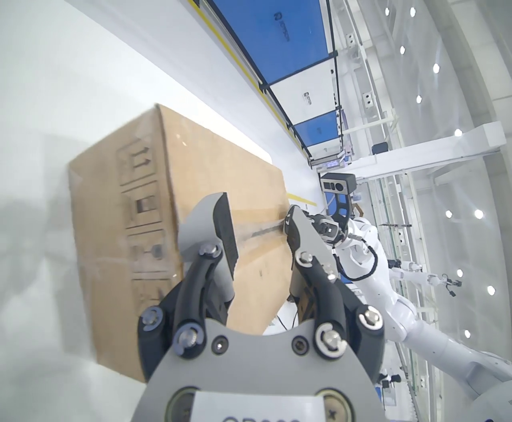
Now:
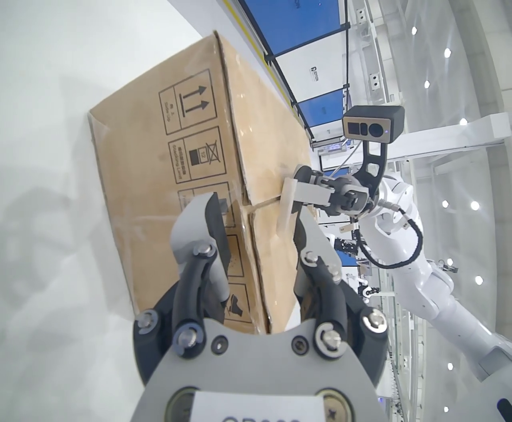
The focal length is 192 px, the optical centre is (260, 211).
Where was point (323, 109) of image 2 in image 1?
[318, 130]
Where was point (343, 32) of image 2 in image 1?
[331, 59]
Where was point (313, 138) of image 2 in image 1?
[310, 157]
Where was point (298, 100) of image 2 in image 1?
[294, 122]
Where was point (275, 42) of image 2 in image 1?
[268, 72]
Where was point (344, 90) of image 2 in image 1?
[337, 111]
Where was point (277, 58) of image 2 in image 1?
[271, 86]
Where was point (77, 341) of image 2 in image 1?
[78, 370]
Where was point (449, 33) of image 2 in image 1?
[437, 50]
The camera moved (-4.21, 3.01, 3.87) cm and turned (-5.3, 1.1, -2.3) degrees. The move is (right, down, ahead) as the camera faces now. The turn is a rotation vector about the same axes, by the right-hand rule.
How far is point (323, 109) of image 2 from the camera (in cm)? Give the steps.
In image 1: (318, 130)
Lens distortion: small
Without the rotation = (318, 130) rotated by (5.3, -1.1, 2.3) degrees = (320, 111)
Parallax in x = 320 - 323 = -3 px, too small to triangulate
Depth by eye ≈ 416.2 cm
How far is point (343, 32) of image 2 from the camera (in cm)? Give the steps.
In image 1: (331, 59)
Lens distortion: too large to triangulate
Depth by eye ≈ 225.1 cm
